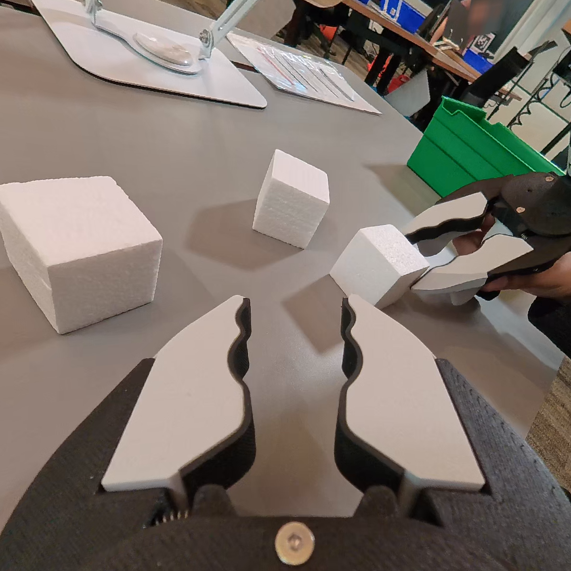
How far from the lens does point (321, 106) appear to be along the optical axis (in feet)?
1.91

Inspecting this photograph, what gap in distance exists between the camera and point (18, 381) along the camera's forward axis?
14.1cm

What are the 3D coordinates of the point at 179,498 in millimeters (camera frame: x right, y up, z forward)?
(-21, -42, 60)

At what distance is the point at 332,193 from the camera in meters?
0.39

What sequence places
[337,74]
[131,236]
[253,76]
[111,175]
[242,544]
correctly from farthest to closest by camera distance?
[337,74] > [253,76] > [111,175] > [131,236] > [242,544]

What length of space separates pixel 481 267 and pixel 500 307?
164 millimetres

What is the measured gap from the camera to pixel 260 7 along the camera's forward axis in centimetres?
240.9

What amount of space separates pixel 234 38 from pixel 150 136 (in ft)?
1.35

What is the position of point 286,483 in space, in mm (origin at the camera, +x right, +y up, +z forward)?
(1, -100, 152)

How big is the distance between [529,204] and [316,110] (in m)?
0.39

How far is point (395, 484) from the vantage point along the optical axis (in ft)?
0.20

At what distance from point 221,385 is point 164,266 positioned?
151mm

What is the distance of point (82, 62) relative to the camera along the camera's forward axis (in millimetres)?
338

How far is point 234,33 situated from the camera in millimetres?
640

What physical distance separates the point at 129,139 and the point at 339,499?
1.017 feet

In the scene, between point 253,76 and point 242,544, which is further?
point 253,76

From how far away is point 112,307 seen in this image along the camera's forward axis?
0.17 meters

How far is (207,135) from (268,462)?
0.32 metres

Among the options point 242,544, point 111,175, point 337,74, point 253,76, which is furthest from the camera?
point 337,74

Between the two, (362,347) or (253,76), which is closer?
(362,347)

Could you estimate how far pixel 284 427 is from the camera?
17.2cm

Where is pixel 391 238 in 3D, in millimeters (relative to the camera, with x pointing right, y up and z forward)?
(84, 34, 258)
